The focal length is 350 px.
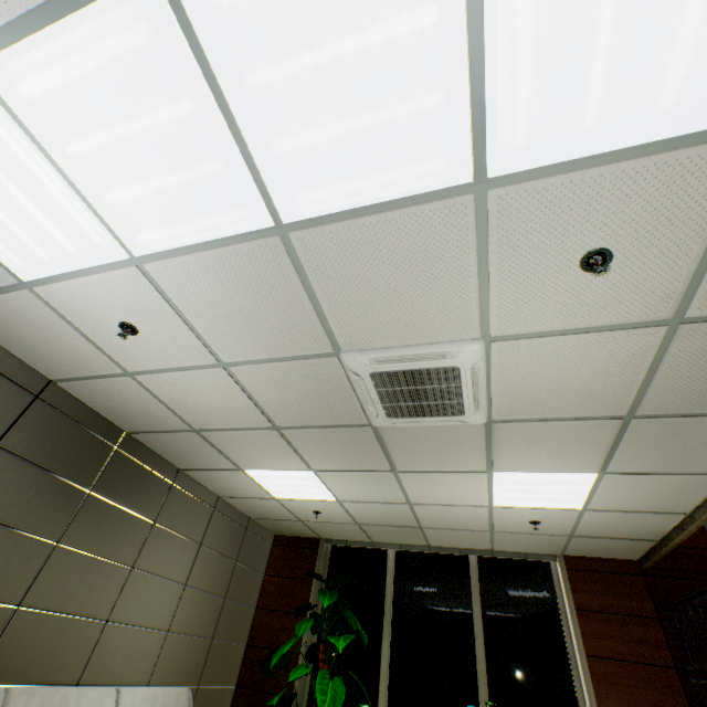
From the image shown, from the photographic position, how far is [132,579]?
407 centimetres

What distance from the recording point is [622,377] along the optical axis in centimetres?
236

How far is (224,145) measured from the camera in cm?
159

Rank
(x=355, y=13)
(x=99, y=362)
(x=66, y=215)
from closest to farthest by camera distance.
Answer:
1. (x=355, y=13)
2. (x=66, y=215)
3. (x=99, y=362)

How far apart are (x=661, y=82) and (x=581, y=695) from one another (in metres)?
6.59

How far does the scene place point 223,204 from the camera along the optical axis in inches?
71.2

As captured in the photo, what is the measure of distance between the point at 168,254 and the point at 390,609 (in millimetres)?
6190

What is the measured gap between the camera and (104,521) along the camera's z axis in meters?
3.83

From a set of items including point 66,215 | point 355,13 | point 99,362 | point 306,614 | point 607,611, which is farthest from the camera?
point 306,614

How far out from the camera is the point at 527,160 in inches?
58.1

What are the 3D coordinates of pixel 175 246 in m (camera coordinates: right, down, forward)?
(-1.03, -0.62, 2.05)

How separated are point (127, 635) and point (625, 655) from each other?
6.14 meters

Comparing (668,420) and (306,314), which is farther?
(668,420)

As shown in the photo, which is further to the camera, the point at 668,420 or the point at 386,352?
the point at 668,420

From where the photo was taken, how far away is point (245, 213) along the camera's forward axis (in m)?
1.83

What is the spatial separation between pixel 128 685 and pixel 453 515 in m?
4.21

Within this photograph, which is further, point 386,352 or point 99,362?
point 99,362

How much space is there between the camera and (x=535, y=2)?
1135 mm

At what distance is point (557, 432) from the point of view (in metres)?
2.96

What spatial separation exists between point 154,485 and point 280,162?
4387 mm

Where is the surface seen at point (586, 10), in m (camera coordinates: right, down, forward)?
(0.75, -1.10, 1.13)

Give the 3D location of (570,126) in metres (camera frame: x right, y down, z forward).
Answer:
(0.84, -0.88, 1.37)

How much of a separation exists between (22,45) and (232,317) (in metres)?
1.50
